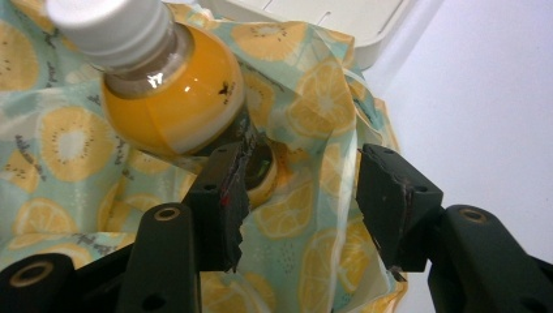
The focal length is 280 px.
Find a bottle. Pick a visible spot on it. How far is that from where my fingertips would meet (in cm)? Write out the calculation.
Where the fingertips would meet: at (300, 175), depth ≈ 11.4 cm
Bottle: at (174, 107), depth ≈ 10.2 cm
Ahead = object depth − fingertip depth = 10.2 − 11.4 = -1.2 cm
Right of the fingertips ≈ -4.7 cm
Down from the fingertips ≈ -2.5 cm
Straight-line distance = √(ahead² + right² + down²) = √((-1.2)² + (-4.7)² + (-2.5)²) = 5.5 cm
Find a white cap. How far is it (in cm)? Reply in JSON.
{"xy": [116, 29], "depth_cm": 8.0}
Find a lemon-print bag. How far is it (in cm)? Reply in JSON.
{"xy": [81, 184], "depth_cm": 18.2}
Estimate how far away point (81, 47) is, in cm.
8.3
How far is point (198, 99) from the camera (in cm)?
10.5
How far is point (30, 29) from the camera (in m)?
0.173
